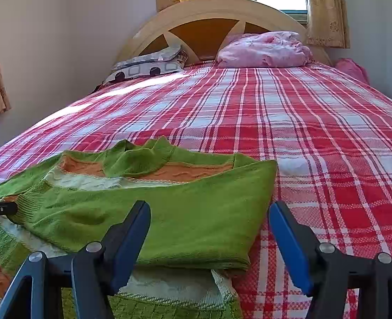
1. How much distance separates the camera from the spot at (256, 37)?
119.9 cm.
2. How much distance separates the camera from the headboard at (207, 20)?
143.1 cm.
3. How much distance separates the camera from the patterned pillow at (149, 65)?
142.1 cm.
4. How much distance separates the camera from the spot at (303, 57)?
101.2 cm.
